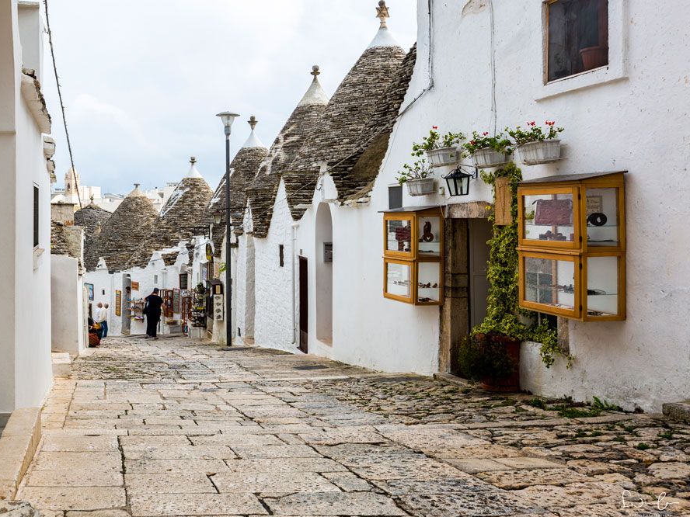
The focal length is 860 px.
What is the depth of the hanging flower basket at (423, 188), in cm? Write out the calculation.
Edge pixels: (406, 187), (437, 184)
Physical span ≈ 34.0 cm
Span in the image = √((437 - 406)² + (187 - 184)²) = 31 px
Distance = focal length × physical span / span in the image = 860 × 34.0 / 31 = 943.2 cm
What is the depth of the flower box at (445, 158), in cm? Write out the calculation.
Edge pixels: (427, 159), (460, 154)
Physical span ≈ 34.3 cm
Span in the image = √((460 - 427)² + (159 - 154)²) = 33 px
Distance = focal length × physical span / span in the image = 860 × 34.3 / 33 = 893.9 cm
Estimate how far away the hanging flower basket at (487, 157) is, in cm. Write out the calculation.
Edge pixels: (472, 160), (507, 155)
Physical span ≈ 32.5 cm
Span in the image = √((507 - 472)² + (160 - 155)²) = 35 px
Distance = focal length × physical span / span in the image = 860 × 32.5 / 35 = 798.6 cm
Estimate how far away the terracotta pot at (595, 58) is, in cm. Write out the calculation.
Edge pixels: (581, 60), (607, 54)
Physical span ≈ 20.8 cm
Span in the image = √((607 - 581)² + (60 - 54)²) = 27 px
Distance = focal length × physical span / span in the image = 860 × 20.8 / 27 = 662.5 cm
